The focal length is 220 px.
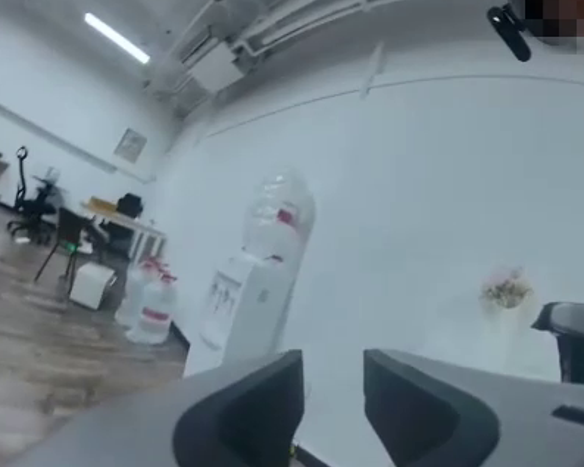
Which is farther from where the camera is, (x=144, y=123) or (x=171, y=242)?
(x=144, y=123)

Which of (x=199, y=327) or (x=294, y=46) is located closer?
(x=199, y=327)

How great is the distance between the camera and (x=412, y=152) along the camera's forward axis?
3.212 feet

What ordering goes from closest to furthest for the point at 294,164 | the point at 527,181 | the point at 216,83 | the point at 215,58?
the point at 527,181, the point at 294,164, the point at 215,58, the point at 216,83

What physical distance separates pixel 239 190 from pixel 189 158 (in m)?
1.77

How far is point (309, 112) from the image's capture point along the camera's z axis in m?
1.65

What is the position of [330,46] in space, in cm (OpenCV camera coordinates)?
(32.9, -200.8, 197.0)

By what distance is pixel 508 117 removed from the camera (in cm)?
70.4

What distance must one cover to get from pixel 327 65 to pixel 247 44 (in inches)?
36.63

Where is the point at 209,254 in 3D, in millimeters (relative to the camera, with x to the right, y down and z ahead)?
(-662, 160, 1765)

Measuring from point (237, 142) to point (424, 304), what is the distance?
7.231 ft

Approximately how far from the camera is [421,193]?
0.88 metres

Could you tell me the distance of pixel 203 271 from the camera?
173.7 centimetres

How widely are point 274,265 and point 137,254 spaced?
115.84 inches

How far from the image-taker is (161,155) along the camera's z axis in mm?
4139

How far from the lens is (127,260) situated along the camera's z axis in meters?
3.37

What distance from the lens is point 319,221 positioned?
1184 millimetres
